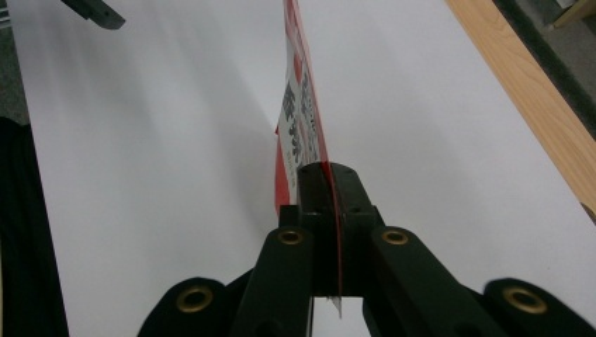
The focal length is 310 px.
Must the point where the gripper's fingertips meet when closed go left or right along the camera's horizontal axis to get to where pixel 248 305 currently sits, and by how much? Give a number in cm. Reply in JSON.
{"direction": "left", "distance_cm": 1.7}

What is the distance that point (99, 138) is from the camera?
0.303m

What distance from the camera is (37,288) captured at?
0.310m

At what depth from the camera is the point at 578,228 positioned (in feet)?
1.011

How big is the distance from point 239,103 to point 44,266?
0.884 ft

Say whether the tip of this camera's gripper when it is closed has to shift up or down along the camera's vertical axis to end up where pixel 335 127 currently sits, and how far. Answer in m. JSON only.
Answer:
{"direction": "up", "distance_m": 0.050}

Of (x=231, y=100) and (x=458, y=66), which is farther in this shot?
(x=458, y=66)

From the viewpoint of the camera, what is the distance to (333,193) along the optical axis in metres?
0.088

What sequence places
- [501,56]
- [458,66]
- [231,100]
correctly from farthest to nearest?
[501,56] → [458,66] → [231,100]

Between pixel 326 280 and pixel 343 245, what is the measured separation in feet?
0.037

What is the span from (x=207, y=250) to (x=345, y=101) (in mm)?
208

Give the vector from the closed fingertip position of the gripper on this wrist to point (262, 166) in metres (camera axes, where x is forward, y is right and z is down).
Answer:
(0.194, -0.044, -0.008)

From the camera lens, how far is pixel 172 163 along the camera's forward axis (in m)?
0.301

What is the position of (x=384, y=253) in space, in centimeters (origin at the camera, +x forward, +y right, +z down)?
(6.7, 1.9, 1.9)

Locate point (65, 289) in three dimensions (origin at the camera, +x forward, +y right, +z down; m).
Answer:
(0.260, -0.199, 0.105)

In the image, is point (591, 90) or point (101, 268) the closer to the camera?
point (101, 268)

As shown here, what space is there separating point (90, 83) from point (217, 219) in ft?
0.664

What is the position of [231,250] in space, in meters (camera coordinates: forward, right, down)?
(0.279, -0.060, 0.076)

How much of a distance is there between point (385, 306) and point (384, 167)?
25.9 centimetres

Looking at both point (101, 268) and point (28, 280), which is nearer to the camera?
point (101, 268)

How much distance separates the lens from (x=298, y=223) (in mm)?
84

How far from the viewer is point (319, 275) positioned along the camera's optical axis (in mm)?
82

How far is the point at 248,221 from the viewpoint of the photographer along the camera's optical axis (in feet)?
0.947

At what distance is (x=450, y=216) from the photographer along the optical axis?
0.303 meters

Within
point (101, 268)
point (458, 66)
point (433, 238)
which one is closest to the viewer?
point (101, 268)

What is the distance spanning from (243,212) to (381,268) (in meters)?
0.235

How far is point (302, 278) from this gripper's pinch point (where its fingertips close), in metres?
0.055
